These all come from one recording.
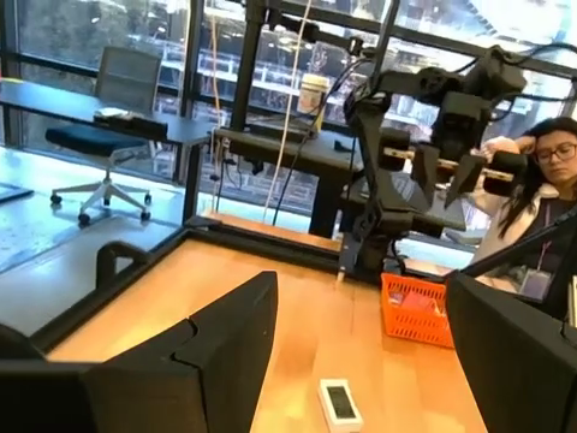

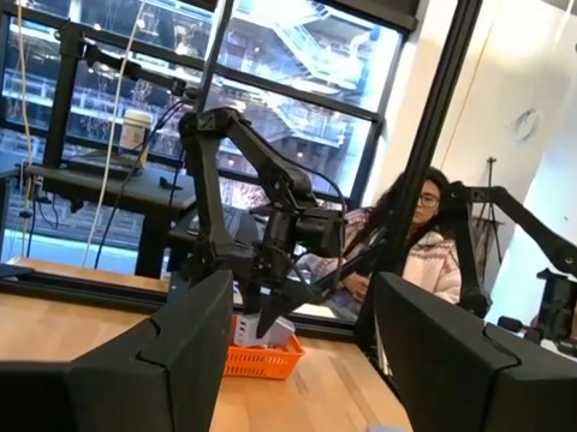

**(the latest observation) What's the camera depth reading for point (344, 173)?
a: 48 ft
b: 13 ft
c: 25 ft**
b: 13 ft

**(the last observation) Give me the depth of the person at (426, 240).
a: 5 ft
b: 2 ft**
a: 5 ft

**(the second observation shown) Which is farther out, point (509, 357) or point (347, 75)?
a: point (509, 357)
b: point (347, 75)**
b: point (347, 75)

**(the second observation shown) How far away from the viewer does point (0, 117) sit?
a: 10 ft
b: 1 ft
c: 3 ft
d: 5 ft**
a: 10 ft

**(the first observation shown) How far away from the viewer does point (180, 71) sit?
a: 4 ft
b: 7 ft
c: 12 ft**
c: 12 ft

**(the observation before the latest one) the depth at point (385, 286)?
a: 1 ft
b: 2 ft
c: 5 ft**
b: 2 ft

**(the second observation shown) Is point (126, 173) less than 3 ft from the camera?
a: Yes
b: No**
b: No

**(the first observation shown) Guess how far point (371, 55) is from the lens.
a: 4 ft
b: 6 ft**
a: 4 ft

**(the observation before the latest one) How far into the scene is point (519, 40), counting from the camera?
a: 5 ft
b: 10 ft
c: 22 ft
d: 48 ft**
b: 10 ft

